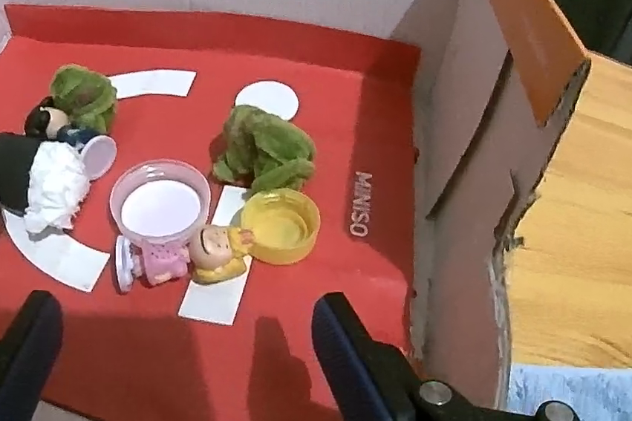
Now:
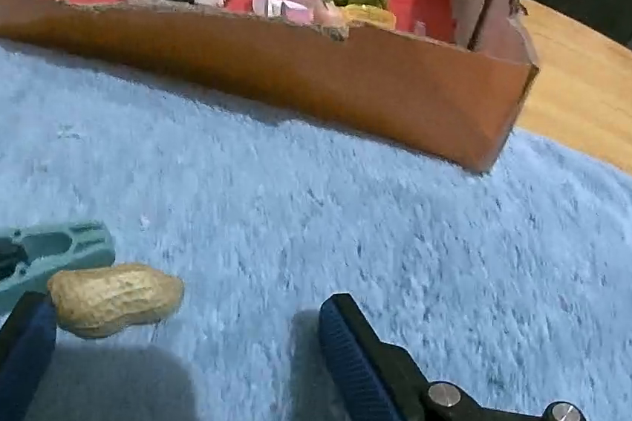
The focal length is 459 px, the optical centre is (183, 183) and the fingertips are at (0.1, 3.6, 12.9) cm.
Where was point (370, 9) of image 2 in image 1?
[283, 195]
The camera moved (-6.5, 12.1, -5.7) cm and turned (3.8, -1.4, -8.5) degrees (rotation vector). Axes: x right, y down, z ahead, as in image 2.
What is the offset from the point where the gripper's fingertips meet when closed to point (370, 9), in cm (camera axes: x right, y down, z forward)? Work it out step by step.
Same point in image 1: (283, 195)
Lens distortion: too large to triangulate
Estimated depth ≈ 22.7 cm
Right of the camera ≈ 10.4 cm
Down from the camera ≈ -9.7 cm
Offset = (right, down, depth) − fingertips = (10.4, -9.7, 22.7) − (0.1, 3.6, 12.9) = (10.3, -13.3, 9.8) cm
Would the fingertips close on that exact spot? no
